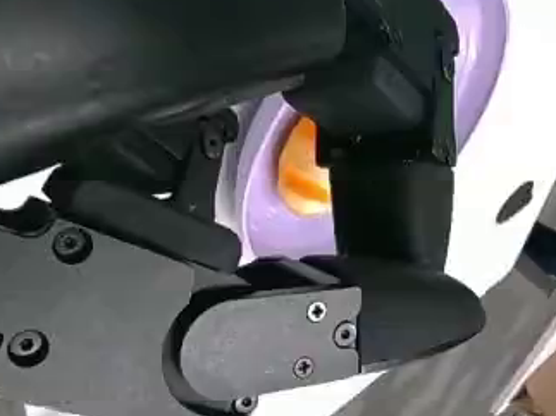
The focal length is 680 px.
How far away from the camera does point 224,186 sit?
0.35m

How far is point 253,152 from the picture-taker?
1.032 feet

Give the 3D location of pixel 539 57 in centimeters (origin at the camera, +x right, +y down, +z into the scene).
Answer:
(20.2, -11.7, 51.0)

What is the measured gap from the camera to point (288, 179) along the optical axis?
36.1 cm

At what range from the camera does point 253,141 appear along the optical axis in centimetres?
31.2

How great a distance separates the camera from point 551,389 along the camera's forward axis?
1.27 meters

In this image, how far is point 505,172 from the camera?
62.5cm

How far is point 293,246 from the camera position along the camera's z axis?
415mm

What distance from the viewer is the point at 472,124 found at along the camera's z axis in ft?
1.43

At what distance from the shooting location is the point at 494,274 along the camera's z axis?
2.740ft
